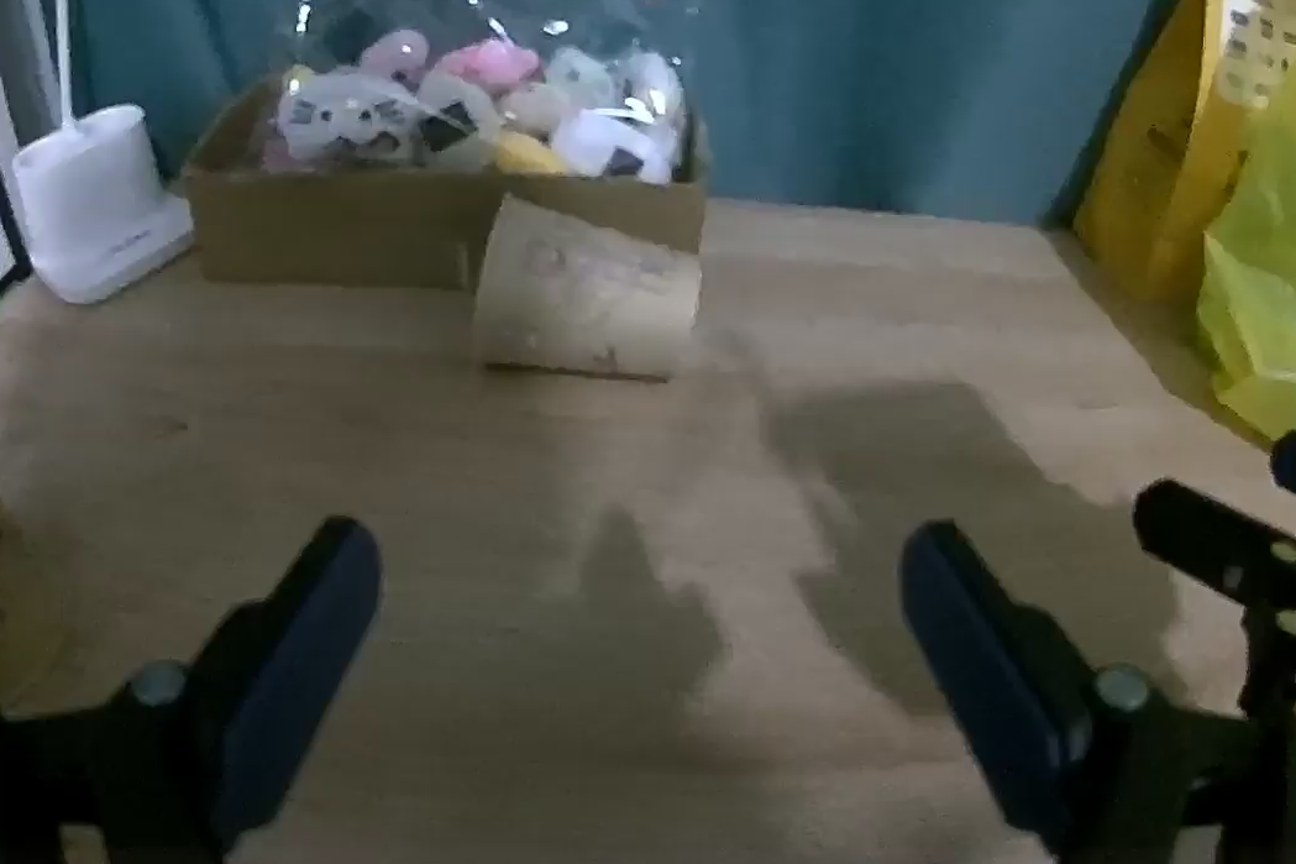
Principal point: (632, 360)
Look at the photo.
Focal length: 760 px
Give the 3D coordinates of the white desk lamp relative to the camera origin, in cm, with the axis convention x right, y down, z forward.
(-30.3, -6.6, 35.7)

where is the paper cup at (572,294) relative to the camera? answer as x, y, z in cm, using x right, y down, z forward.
(-2.2, -1.6, 28.4)

